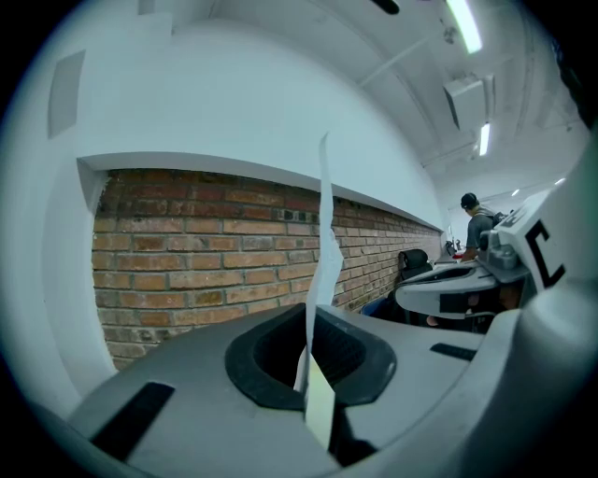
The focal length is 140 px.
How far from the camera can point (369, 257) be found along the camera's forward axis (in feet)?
2.795

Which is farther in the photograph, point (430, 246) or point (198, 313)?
point (430, 246)

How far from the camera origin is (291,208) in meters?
0.590

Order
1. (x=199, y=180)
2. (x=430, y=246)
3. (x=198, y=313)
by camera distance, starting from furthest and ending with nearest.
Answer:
(x=430, y=246), (x=199, y=180), (x=198, y=313)

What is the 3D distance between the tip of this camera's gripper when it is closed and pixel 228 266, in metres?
0.410

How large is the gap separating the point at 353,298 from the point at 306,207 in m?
0.554

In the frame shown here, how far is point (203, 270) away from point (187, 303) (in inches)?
4.73

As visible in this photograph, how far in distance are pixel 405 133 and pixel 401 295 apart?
3223mm

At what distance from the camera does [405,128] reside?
1.771 meters

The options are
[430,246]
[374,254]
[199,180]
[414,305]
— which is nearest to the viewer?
[414,305]

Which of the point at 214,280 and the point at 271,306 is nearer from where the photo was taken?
the point at 214,280

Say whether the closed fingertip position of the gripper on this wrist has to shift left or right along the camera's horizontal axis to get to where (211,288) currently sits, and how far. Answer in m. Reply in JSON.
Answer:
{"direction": "left", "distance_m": 0.295}

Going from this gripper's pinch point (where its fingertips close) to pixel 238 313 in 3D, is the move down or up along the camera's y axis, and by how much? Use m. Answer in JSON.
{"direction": "down", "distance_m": 0.207}

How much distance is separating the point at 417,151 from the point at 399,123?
41.23 inches

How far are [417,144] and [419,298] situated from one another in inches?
142.05

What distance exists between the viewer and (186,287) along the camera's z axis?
352mm

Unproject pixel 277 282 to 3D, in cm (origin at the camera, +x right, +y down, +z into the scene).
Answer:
(-9.2, 17.2, 51.3)

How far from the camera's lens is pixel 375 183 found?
73.8 cm

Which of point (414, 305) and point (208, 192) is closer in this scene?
point (414, 305)

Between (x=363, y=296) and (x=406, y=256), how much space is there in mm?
613

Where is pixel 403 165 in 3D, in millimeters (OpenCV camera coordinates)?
(1067, -750, 1201)

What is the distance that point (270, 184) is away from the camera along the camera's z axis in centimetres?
55.3

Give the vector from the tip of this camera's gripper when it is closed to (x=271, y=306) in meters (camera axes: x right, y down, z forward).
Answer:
(-0.119, 0.206, 0.376)

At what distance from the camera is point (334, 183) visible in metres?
0.540

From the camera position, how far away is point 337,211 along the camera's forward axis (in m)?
0.747

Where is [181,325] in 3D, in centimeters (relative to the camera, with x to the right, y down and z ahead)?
(-37.5, 27.8, 31.9)

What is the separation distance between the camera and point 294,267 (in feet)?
1.841
